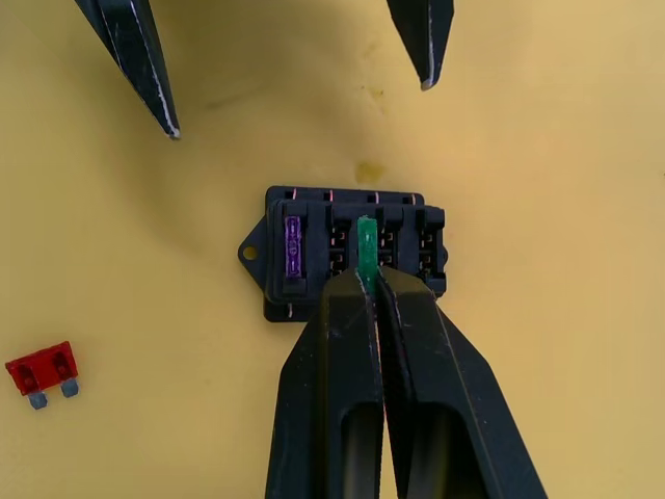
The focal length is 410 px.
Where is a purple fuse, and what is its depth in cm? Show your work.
Pixel: (292, 246)
Edges: (293, 215), (293, 278)
Size in pixels = 278 - 215 = 63 px
True size ≈ 2.1 cm
Depth = focal length × true size / size in pixels = 410 × 2.1 / 63 = 13.7 cm
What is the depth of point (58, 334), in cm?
13.1
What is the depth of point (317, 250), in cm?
14.2
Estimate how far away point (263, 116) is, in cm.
15.6
